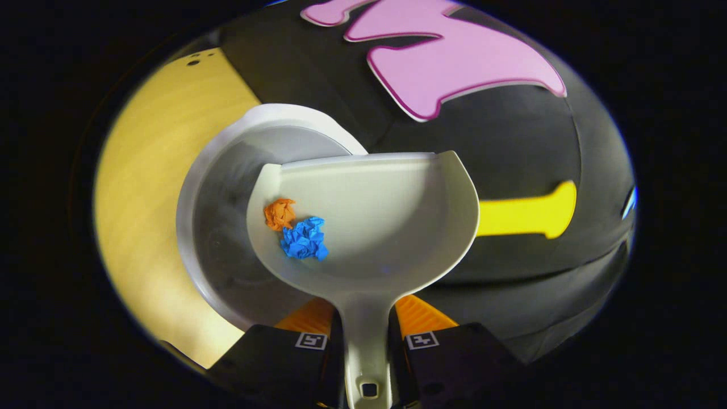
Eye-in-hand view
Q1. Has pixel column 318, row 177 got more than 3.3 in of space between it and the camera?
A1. yes

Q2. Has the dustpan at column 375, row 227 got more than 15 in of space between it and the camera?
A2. no

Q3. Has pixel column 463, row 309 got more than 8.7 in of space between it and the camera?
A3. yes

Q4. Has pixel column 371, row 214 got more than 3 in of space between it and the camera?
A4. yes

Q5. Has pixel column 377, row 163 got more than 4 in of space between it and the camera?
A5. yes

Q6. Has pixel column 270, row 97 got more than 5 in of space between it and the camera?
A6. yes

